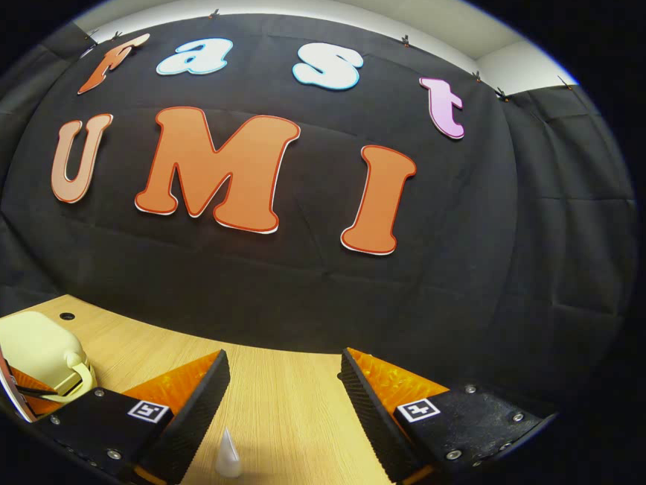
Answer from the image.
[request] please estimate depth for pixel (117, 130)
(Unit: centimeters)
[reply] 40.0cm
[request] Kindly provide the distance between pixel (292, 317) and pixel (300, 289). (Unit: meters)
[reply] 0.094m
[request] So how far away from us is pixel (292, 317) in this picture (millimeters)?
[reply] 595mm
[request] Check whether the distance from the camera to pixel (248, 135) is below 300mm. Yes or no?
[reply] No
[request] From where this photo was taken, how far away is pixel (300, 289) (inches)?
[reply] 22.8in
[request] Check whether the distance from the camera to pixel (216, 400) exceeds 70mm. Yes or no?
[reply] Yes
